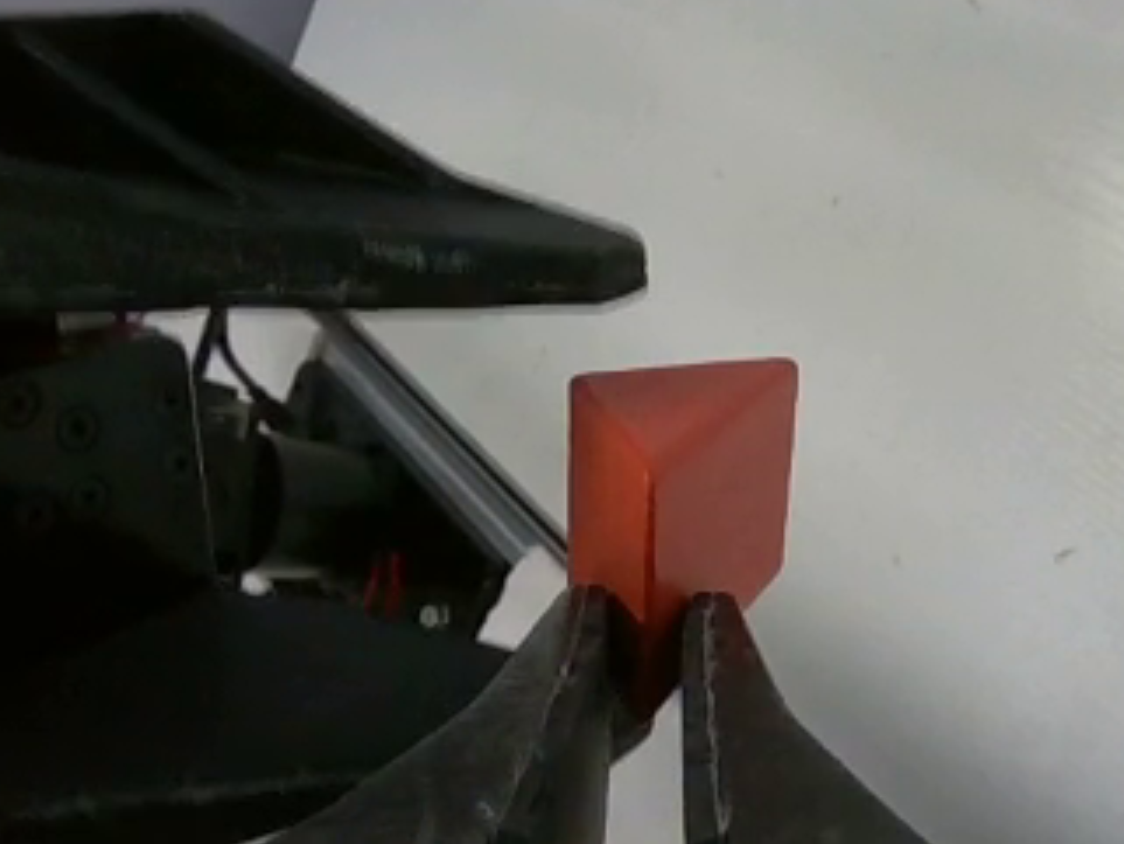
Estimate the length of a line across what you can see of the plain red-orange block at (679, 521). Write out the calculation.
Actual span ≈ 3.4 cm
Edge pixels: (674, 682), (685, 367)
Apparent span = √((685 − 674)² + (682 − 367)²) = 315 px
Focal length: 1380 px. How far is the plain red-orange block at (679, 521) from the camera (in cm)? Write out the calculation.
Distance from the camera = focal length × actual span / apparent span = 1380 × 3.4 / 315 = 14.9 cm
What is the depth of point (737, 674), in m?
0.115
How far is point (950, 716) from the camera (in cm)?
40.9
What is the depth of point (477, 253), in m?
0.136
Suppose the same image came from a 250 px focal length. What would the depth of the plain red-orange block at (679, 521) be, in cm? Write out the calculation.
Distance from the camera = focal length × actual span / apparent span = 250 × 3.4 / 315 = 2.7 cm
